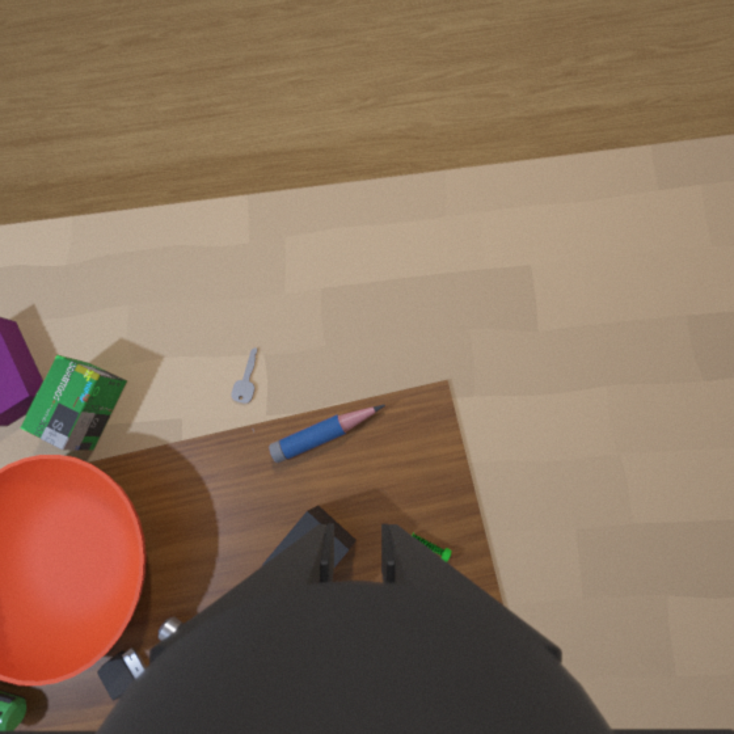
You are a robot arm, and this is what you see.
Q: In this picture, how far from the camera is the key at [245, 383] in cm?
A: The estimated depth of the key at [245, 383] from the camera is 43.7 centimeters.
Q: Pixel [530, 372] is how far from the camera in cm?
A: From the lens, pixel [530, 372] is about 41.3 centimeters away.
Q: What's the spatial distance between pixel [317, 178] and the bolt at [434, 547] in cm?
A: The segment joining pixel [317, 178] and the bolt at [434, 547] has a length of 118.0 centimeters.
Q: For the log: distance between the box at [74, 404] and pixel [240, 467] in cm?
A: The straight-line distance between the box at [74, 404] and pixel [240, 467] is 14.2 centimeters.
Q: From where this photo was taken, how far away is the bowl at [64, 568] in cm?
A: From where the picture was taken, the bowl at [64, 568] is about 42.6 centimeters away.
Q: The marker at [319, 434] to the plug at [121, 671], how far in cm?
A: As the crow flies, the marker at [319, 434] to the plug at [121, 671] is 24.3 centimeters.
